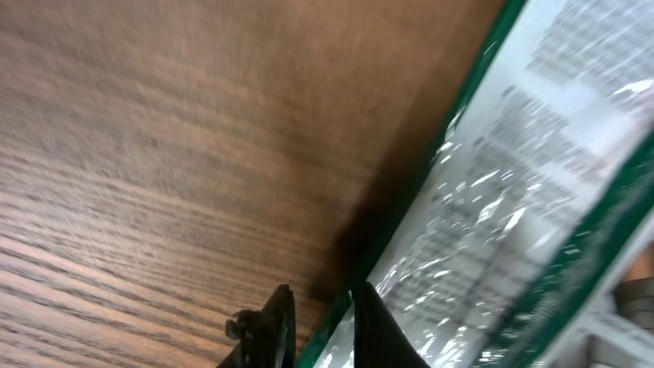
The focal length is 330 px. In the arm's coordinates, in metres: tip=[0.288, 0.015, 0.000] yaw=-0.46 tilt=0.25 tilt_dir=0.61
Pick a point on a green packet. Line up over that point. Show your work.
Green packet: pixel (529, 202)
Spot straight below the gripper: (320, 279)
Error right in the picture ≈ 0.065 m
Error up in the picture ≈ 0.027 m
Picture right, in the arm's axes = (cos(yaw), sin(yaw)) = (cos(-0.46), sin(-0.46)) = (0.896, -0.444)
Picture up, in the arm's axes = (-sin(yaw), cos(yaw)) = (0.444, 0.896)
Move = error right × picture right + error up × picture up = 0.065 × (0.896, -0.444) + 0.027 × (0.444, 0.896) = (0.070, -0.005) m
Goal = tip + move = (0.288, 0.015) + (0.070, -0.005) = (0.358, 0.010) m
Length of the move = √(0.070² + (-0.005)²) = 0.070 m
Lined up before moving (within 0.02 m)? 0.070 ≥ 0.02, so no
